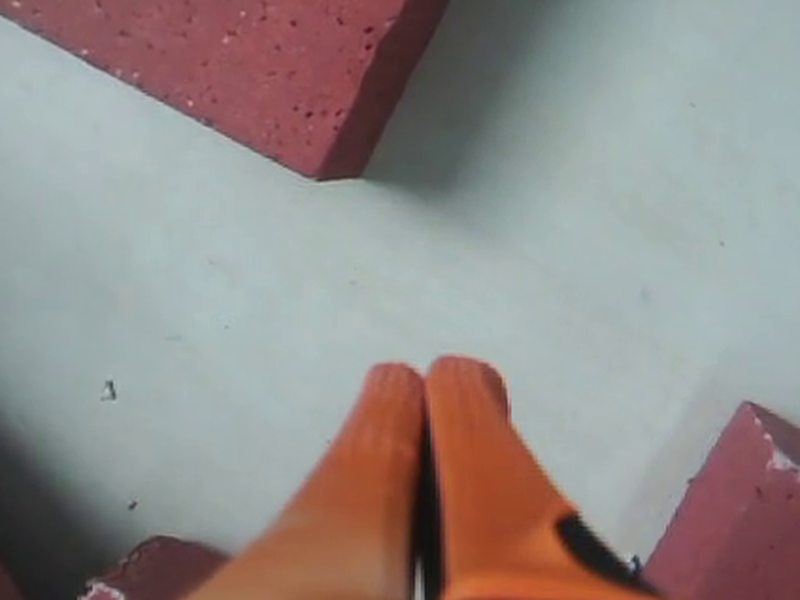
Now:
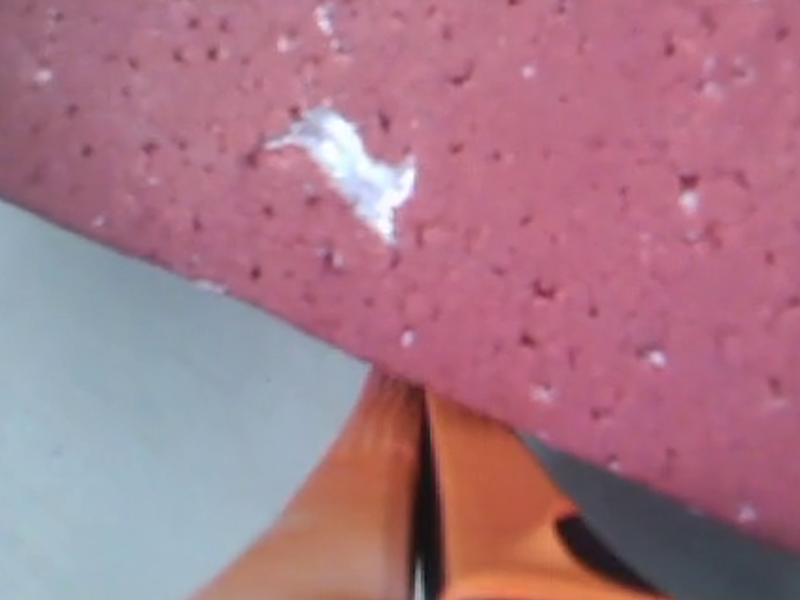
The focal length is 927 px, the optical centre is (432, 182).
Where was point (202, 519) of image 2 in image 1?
[83, 210]
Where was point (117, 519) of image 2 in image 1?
[35, 208]
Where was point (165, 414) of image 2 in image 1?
[66, 152]
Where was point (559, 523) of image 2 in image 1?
on the gripper
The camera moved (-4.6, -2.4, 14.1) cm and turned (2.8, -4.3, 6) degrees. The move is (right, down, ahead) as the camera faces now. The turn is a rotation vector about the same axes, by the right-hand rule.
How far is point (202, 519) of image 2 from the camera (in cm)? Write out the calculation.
Same point in image 1: (83, 210)
Lens distortion: small
Without the rotation = (83, 210) rotated by (-2.8, 4.3, -6) degrees = (166, 286)
Parallax in y = 286 − 519 = -233 px
Pixels from centre = 286 − 182 = 104 px
Depth = (focal length × move down − pixels from centre × move ahead) / parallax = (927 × (-2.4) − 104 × 14.1) / (-233) = (-2224.8 − 1466.4) / (-233) = -3691.2 / (-233) = 15.8 cm
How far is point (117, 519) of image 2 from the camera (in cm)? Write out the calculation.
Same point in image 1: (35, 208)
Lens distortion: small
Without the rotation = (35, 208) rotated by (-2.8, 4.3, -6) degrees = (121, 289)
Parallax in y = 289 − 519 = -230 px
Pixels from centre = 289 − 182 = 107 px
Depth = (focal length × move down − pixels from centre × move ahead) / parallax = (927 × (-2.4) − 107 × 14.1) / (-230) = (-2224.8 − 1508.7) / (-230) = -3733.5 / (-230) = 16.2 cm
